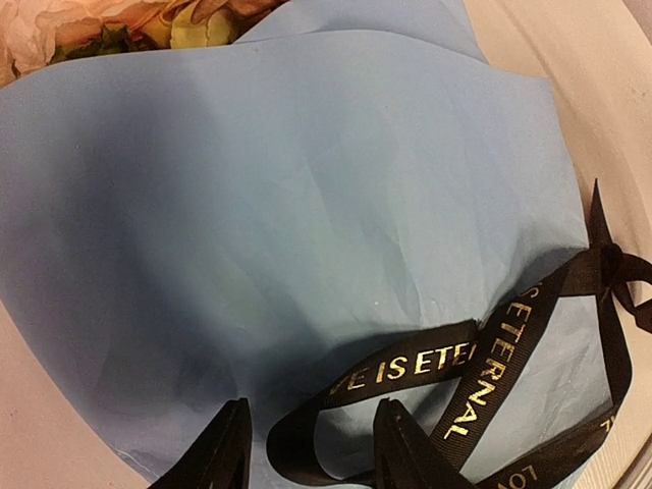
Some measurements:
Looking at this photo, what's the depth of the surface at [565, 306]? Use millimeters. Looks like 141 millimeters.
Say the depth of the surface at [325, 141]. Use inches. It's 3.9 inches away.
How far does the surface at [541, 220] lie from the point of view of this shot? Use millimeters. It's 138 millimeters away.
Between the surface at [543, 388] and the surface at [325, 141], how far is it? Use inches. My estimate is 6.0 inches.
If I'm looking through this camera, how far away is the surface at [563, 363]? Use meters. Its depth is about 0.138 meters.
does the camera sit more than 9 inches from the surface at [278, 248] no
